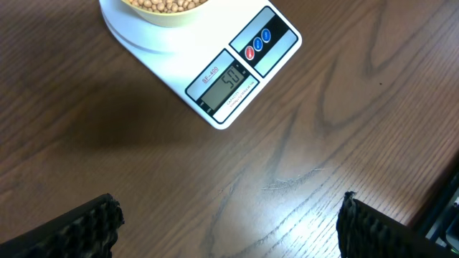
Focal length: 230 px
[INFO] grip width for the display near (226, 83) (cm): 2
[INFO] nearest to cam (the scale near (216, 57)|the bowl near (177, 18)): bowl
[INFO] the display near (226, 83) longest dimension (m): 0.05
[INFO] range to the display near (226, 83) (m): 0.26
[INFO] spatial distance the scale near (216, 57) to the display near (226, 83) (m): 0.03
